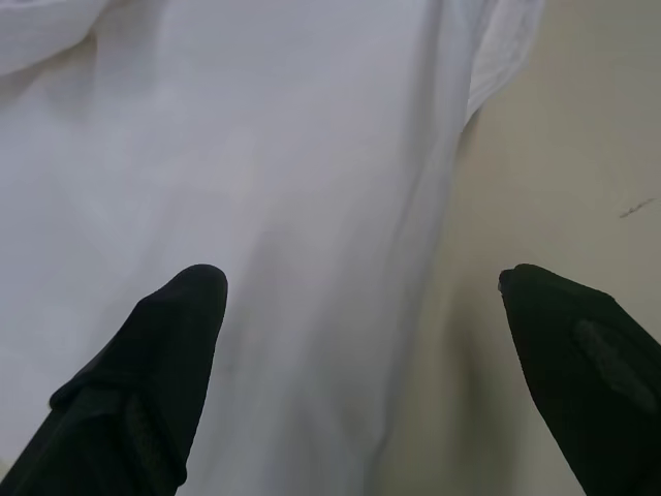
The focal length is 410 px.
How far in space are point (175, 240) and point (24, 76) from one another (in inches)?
4.28

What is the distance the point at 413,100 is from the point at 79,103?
137 mm

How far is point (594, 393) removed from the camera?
2.57 inches

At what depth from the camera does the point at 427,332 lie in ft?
0.408

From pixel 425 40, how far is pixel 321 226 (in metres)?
0.079

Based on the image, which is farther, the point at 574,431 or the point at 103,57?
the point at 103,57

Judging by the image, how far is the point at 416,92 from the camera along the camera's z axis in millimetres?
147

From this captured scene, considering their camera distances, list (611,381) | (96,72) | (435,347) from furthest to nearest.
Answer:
(96,72)
(435,347)
(611,381)

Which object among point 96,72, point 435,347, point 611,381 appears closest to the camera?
point 611,381

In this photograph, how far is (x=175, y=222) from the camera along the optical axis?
0.493ft

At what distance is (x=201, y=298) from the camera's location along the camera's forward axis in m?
0.084

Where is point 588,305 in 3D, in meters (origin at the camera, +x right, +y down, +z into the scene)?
(0.046, 0.010, 0.071)

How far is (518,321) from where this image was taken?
91 millimetres

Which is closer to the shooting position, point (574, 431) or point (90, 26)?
point (574, 431)

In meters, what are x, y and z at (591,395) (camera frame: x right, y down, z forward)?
(0.043, 0.024, 0.066)

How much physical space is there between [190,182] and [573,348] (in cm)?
13.5

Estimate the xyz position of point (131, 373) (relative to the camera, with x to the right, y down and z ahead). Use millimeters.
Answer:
(-30, 19, 60)

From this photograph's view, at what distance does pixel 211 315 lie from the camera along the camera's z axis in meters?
0.088

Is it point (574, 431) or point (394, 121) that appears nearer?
point (574, 431)

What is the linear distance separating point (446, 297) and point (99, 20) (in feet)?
0.616

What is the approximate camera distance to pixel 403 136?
14.4 cm

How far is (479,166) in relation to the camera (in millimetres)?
144

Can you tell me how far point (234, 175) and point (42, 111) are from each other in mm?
92
